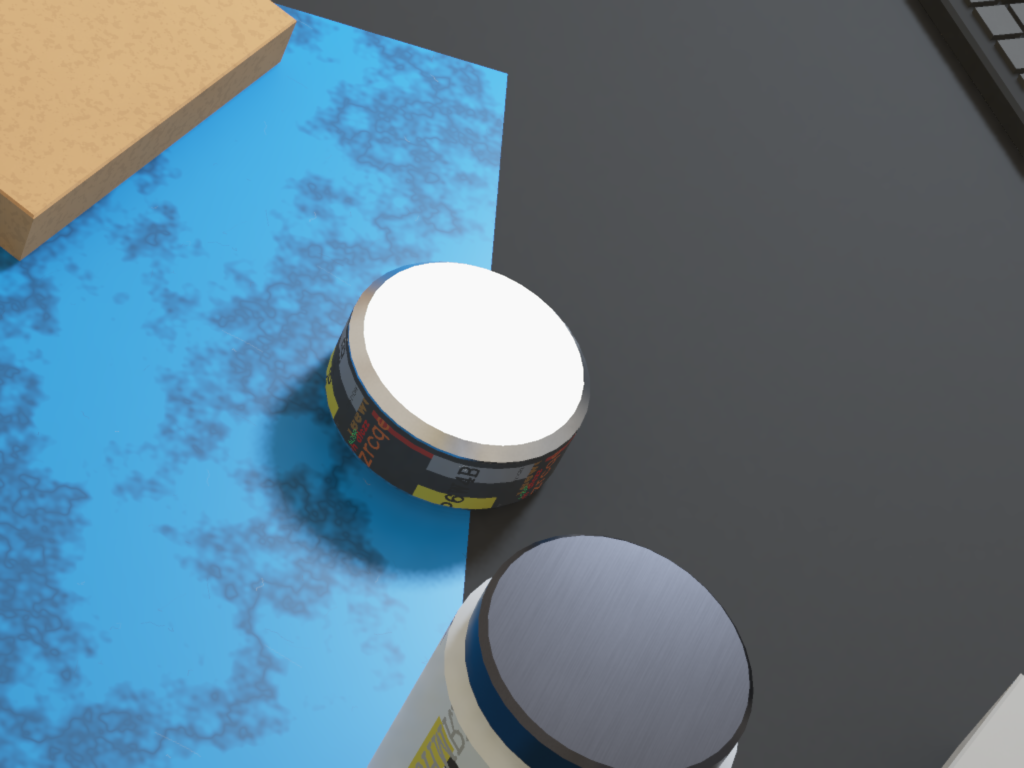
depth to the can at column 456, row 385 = 94.5 centimeters
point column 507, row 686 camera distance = 74.7 centimeters
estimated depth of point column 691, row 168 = 110.6 centimeters
